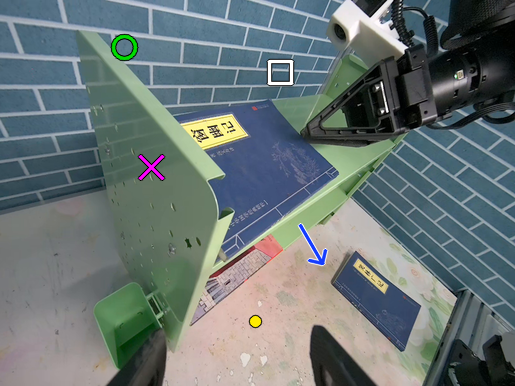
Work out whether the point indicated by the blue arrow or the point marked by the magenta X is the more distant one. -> The point indicated by the blue arrow
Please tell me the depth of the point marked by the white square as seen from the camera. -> About 26.1 inches
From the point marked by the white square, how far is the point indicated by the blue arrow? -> About 20.4 inches
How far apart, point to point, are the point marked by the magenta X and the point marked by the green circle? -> About 14.0 inches
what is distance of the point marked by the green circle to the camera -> About 15.0 inches
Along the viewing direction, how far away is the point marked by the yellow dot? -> About 16.4 inches
